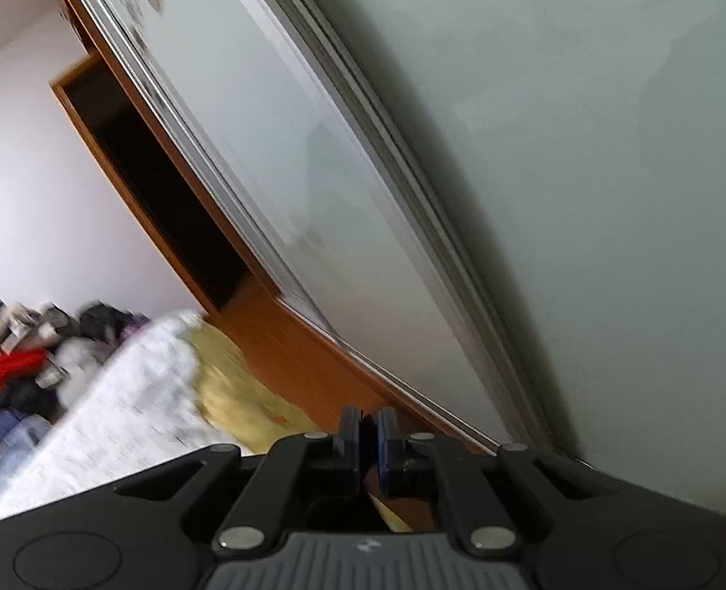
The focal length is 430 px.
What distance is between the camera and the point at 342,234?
521 mm

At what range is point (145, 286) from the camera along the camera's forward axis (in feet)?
8.44

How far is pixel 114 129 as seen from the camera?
263.2 cm

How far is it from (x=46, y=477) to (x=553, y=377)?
675mm

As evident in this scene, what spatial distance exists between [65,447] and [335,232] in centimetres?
50.2

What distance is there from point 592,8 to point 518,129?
8.8cm

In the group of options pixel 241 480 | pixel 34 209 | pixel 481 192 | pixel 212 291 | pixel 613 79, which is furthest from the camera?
pixel 212 291

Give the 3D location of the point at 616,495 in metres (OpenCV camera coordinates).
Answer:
(0.045, 0.035, 0.060)

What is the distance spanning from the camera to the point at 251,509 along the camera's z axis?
0.06 m

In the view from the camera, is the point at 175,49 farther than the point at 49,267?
No

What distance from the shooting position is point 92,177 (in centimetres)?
228.2

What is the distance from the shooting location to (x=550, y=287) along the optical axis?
0.28 m

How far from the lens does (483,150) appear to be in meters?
0.24

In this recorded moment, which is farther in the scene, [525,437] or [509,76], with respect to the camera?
[525,437]

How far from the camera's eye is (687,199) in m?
0.14

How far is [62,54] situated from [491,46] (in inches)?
128.30

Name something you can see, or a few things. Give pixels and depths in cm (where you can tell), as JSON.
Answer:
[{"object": "yellow cloth", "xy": [243, 390]}, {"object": "bed", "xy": [111, 424], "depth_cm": 39.8}]

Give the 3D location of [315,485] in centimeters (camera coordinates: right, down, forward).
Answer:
(-1.0, 4.0, 8.3)
